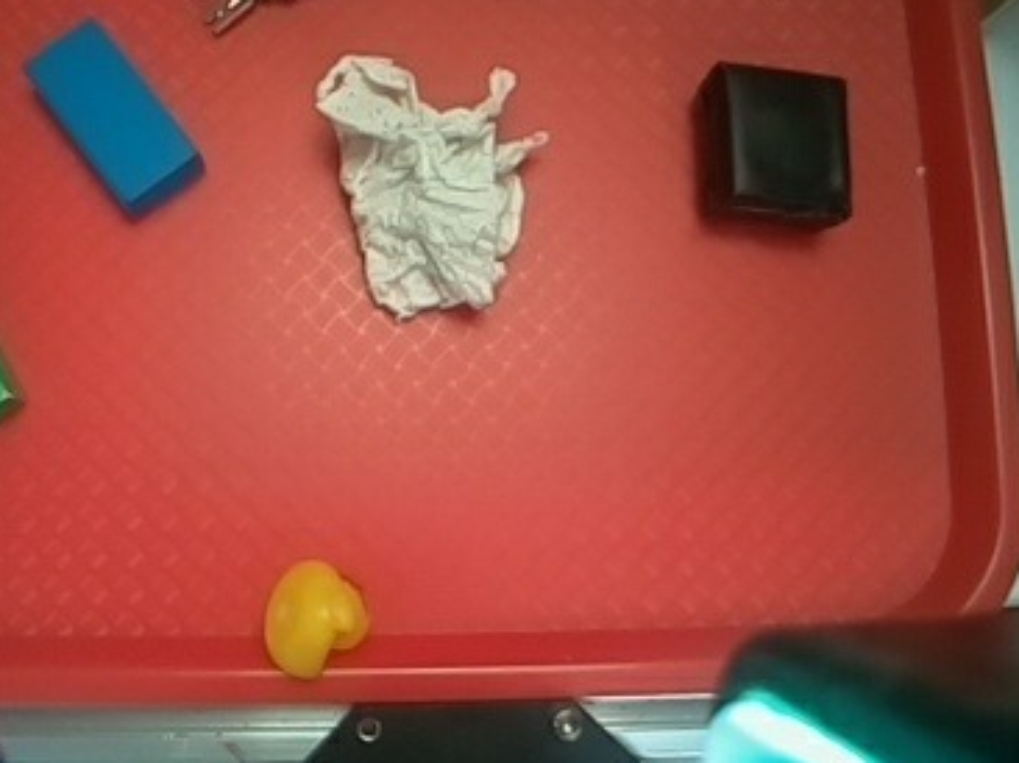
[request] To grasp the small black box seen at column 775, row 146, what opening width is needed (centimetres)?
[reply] Just about 4.4 centimetres.
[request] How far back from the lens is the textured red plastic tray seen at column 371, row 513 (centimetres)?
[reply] 28.6 centimetres.
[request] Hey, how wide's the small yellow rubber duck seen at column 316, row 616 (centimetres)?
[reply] About 3.3 centimetres.
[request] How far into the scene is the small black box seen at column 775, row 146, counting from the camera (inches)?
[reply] Around 10.8 inches.
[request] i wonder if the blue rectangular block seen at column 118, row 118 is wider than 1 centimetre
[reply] yes
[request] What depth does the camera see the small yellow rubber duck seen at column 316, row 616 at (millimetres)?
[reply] Estimated at 261 millimetres.
